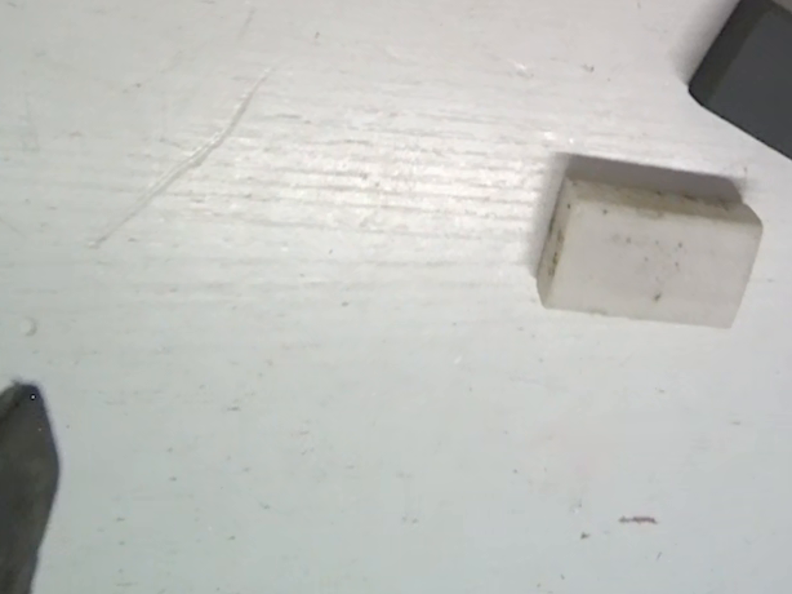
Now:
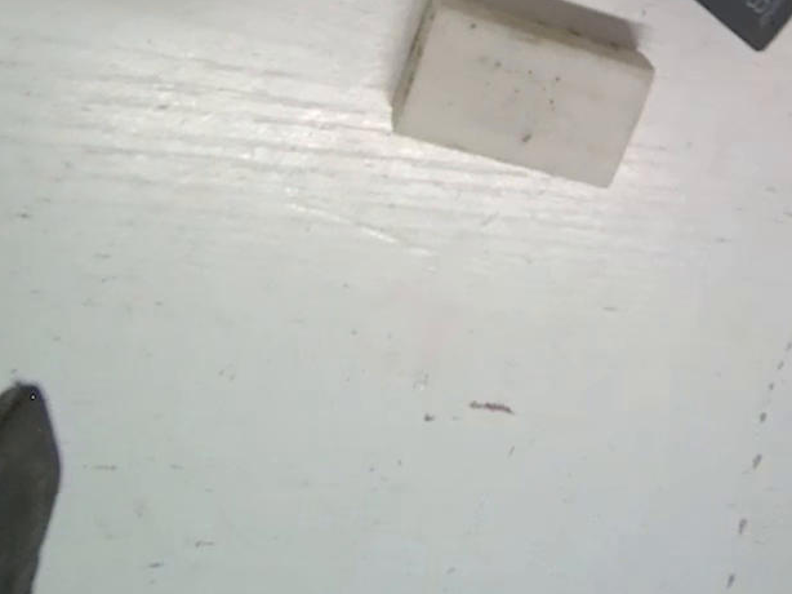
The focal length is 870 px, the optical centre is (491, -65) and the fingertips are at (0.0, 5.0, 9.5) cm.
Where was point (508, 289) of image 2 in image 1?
[646, 418]
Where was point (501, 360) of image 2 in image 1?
[644, 479]
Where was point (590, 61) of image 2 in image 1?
[706, 225]
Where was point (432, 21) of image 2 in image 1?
[568, 209]
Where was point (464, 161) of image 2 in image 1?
[603, 320]
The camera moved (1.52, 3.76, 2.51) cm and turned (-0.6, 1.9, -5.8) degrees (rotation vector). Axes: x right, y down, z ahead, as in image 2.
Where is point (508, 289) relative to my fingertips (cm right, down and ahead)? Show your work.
In image 1: (646, 418)
Lens distortion: small, but non-square pixels can throw off triangulation
Depth by eye ≈ 18.2 cm
Right of the camera ≈ 0.4 cm
Down from the camera ≈ 6.9 cm
Offset = (right, down, depth) - fingertips = (0.4, 6.9, 18.2) - (0.0, 5.0, 9.5) = (0.4, 1.9, 8.7) cm
Would the fingertips close on that exact spot? no
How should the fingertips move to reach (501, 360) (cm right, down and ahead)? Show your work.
In image 1: (644, 479)
Lens distortion: small, but non-square pixels can throw off triangulation
Depth by eye ≈ 18.6 cm
Right of the camera ≈ 0.2 cm
Down from the camera ≈ 8.5 cm
Offset = (right, down, depth) - fingertips = (0.2, 8.5, 18.6) - (0.0, 5.0, 9.5) = (0.2, 3.5, 9.1) cm
Would the fingertips close on that exact spot? no
